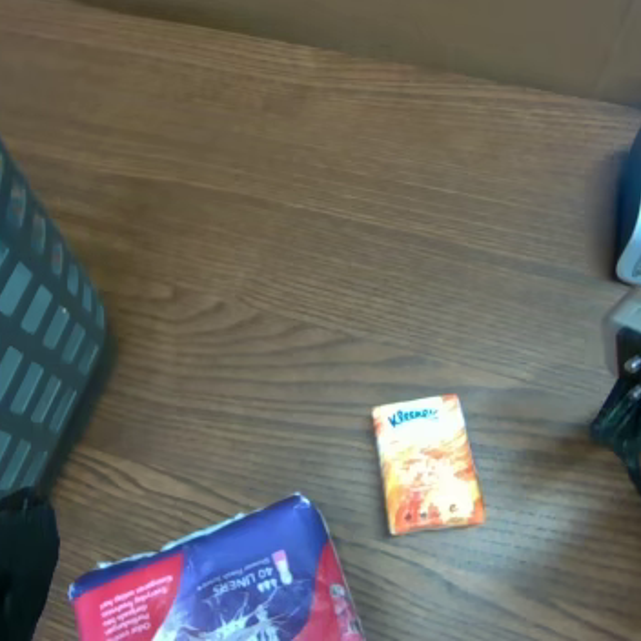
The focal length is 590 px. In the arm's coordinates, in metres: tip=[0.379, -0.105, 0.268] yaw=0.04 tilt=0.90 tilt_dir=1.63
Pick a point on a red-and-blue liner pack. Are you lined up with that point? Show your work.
Red-and-blue liner pack: at (244, 585)
Going straight down, the gripper lands at: (361, 577)
Offset right in the picture: about -0.058 m
Offset up in the picture: about -0.006 m
Picture right, in the arm's axes = (cos(yaw), sin(yaw)) = (cos(0.04), sin(0.04)) = (0.999, 0.040)
Picture up, in the arm's axes = (-sin(yaw), cos(yaw)) = (-0.040, 0.999)
Move = offset right * picture right + offset up * picture up = -0.058 * (0.999, 0.040) + (-0.006) * (-0.040, 0.999) = (-0.058, -0.008) m
New position = tip + move = (0.379, -0.105) + (-0.058, -0.008) = (0.321, -0.113) m
Length of the move = sqrt((-0.058)^2 + (-0.008)^2) = 0.059 m
Lined up (within 0.02 m)? 0.059 >= 0.02, so no
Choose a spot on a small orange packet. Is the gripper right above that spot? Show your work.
Small orange packet: at (421, 441)
Going straight down, the gripper lands at: (361, 577)
Offset right in the picture: about 0.034 m
Offset up in the picture: about 0.072 m
Picture right, in the arm's axes = (cos(yaw), sin(yaw)) = (cos(0.04), sin(0.04)) = (0.999, 0.040)
Picture up, in the arm's axes = (-sin(yaw), cos(yaw)) = (-0.040, 0.999)
Move = offset right * picture right + offset up * picture up = 0.034 * (0.999, 0.040) + 0.072 * (-0.040, 0.999) = (0.031, 0.073) m
New position = tip + move = (0.379, -0.105) + (0.031, 0.073) = (0.410, -0.032) m
Length of the move = sqrt(0.031^2 + 0.073^2) = 0.079 m
Lined up (within 0.02 m)? 0.079 >= 0.02, so no
